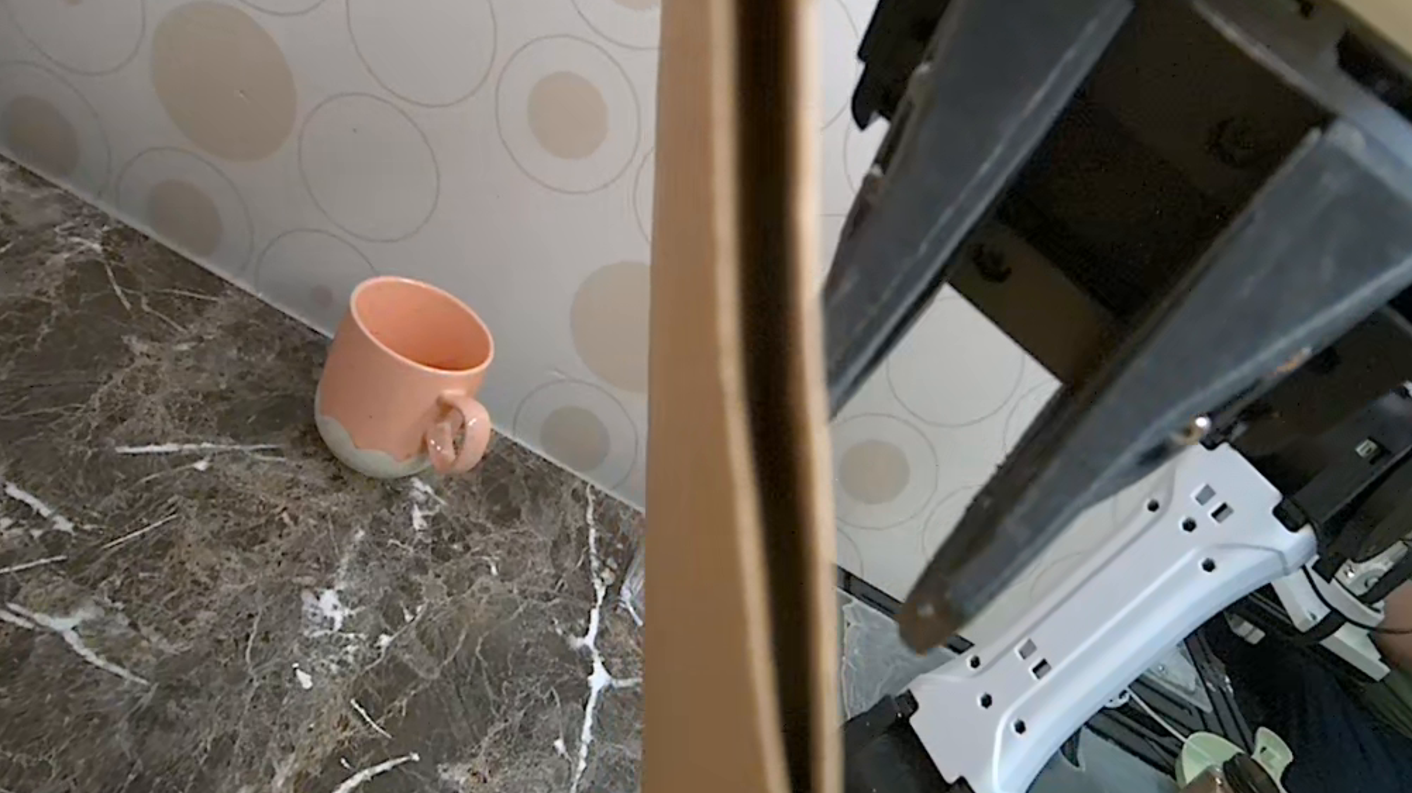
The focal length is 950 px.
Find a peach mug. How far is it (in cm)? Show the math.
Pixel: (405, 383)
Endpoints: (320, 377), (484, 377)
Size in the image = 484 − 320 = 164 px
True size ≈ 10.3 cm
Distance = focal length × true size / size in the image = 950 × 10.3 / 164 = 59.7 cm
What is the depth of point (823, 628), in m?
0.072
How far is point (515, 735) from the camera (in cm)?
52.1
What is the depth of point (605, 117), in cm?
67.2
